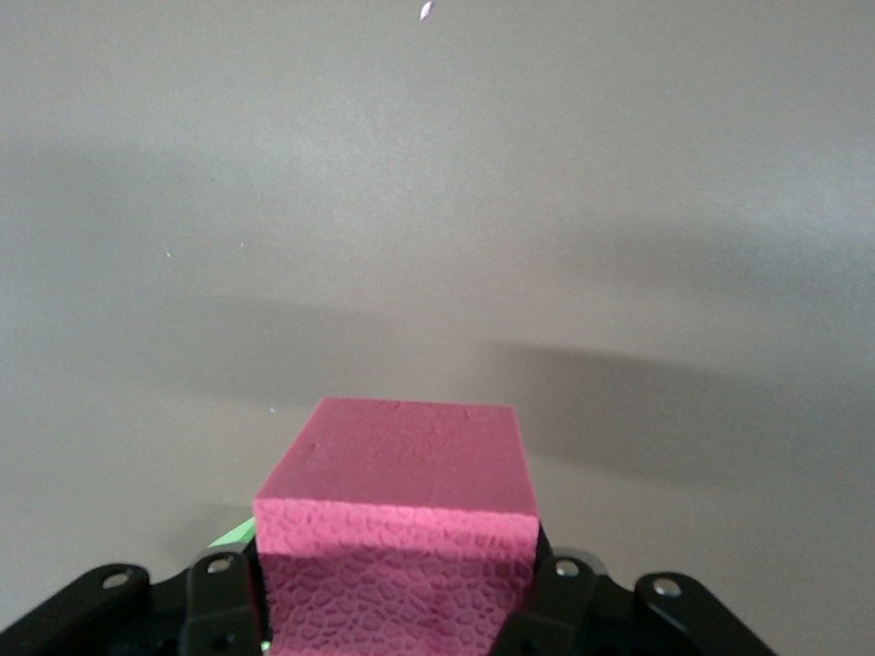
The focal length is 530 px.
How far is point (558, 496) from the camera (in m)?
0.318
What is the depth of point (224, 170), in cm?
30.8
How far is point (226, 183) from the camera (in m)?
0.309
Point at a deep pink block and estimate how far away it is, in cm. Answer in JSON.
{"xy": [397, 513], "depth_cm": 11.2}
